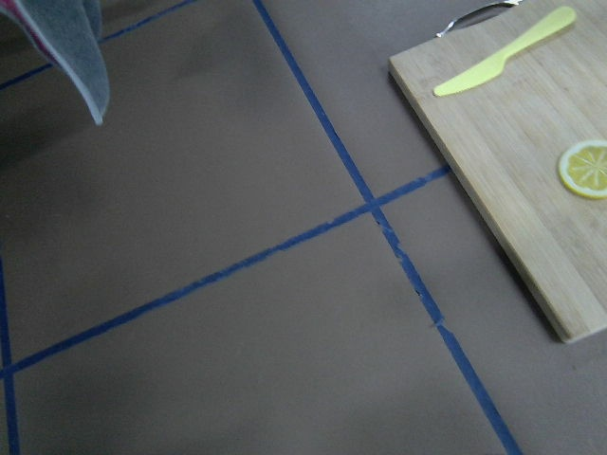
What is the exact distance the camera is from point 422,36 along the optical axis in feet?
1.677

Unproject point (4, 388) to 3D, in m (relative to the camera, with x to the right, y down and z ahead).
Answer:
(-0.290, 0.157, 0.421)

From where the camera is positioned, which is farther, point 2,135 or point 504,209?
point 2,135

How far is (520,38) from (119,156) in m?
0.464

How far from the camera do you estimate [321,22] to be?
21.62 inches

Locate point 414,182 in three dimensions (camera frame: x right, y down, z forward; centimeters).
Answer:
(10.9, -4.3, 43.5)

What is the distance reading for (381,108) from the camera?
0.479 meters

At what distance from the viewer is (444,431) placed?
343mm

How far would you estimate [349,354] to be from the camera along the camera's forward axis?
37.9cm

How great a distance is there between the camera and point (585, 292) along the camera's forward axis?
351 mm

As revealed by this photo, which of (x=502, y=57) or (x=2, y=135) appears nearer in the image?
(x=502, y=57)

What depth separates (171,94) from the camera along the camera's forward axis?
0.542 metres

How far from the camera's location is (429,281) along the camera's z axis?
0.393m

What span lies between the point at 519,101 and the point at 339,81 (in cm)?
19.2

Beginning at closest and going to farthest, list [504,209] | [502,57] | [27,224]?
[504,209] < [502,57] < [27,224]

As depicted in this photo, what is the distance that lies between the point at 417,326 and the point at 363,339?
48mm

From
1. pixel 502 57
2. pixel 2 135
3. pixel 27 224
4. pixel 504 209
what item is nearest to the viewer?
pixel 504 209

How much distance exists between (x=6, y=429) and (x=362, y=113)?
46.8cm

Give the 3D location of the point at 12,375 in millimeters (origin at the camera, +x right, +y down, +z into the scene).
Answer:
(-284, 146, 424)

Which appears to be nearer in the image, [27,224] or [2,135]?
[27,224]

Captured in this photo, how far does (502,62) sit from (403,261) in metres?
0.238

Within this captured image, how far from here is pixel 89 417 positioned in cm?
39.5

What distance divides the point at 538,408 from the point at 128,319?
0.367 meters
